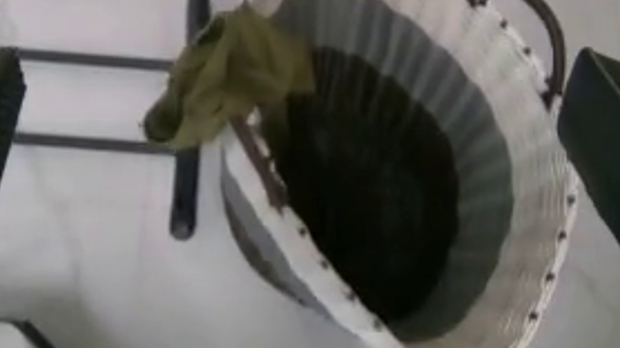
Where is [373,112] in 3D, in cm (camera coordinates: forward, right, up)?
(113.0, 9.5, 9.6)

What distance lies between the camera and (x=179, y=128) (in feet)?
2.33

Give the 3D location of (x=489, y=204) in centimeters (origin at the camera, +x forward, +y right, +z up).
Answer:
(93.3, 21.9, -3.5)

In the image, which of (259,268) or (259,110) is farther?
(259,268)

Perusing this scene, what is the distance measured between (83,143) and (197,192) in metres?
0.20

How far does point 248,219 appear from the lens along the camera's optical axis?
90.6cm

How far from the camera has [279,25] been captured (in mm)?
916

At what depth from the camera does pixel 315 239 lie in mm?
1104

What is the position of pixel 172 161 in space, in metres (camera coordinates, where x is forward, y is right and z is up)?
(1.143, -0.219, 0.020)

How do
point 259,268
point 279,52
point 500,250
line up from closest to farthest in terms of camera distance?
point 279,52
point 500,250
point 259,268

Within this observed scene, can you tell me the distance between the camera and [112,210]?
1.11 m

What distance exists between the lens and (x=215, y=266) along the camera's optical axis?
1.12 m

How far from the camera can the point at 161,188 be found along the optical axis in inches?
44.52

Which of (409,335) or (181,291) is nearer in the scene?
(409,335)

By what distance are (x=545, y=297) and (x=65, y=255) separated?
0.69m

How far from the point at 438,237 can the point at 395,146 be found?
0.544 ft

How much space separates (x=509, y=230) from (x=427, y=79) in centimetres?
24.3

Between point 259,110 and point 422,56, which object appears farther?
point 422,56

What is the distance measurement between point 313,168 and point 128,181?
0.951ft

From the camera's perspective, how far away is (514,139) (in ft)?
2.82

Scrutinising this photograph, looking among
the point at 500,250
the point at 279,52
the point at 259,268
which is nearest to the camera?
the point at 279,52

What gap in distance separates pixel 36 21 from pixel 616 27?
102.6 centimetres

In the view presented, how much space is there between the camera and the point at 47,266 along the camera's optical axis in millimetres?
1075
